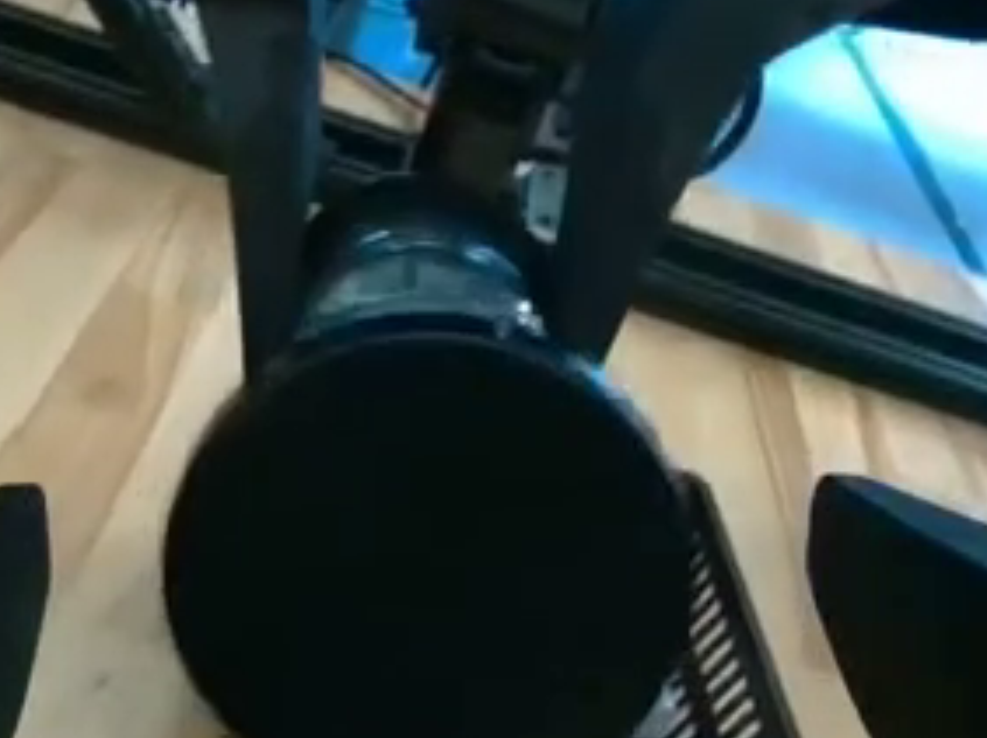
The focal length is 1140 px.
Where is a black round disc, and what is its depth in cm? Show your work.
Location: (428, 543)
Edges: (166, 573), (687, 573)
Size in the image = 687 - 166 = 521 px
True size ≈ 4.4 cm
Depth = focal length · true size / size in the image = 1140 · 4.4 / 521 = 9.6 cm
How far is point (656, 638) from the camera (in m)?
0.099
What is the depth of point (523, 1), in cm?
49.3
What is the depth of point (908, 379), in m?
0.558
